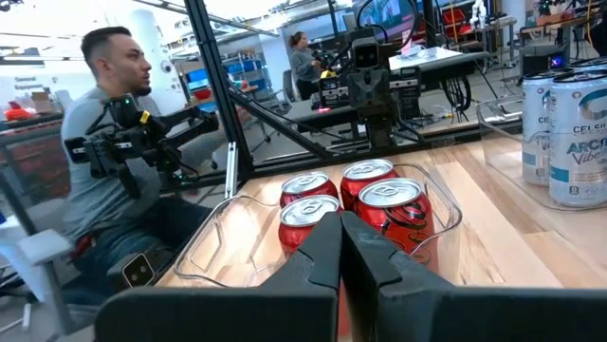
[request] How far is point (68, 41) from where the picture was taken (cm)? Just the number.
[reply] 366.5
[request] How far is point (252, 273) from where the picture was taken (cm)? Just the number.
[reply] 42.3
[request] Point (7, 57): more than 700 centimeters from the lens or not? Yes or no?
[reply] no
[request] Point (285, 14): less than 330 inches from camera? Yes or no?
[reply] yes
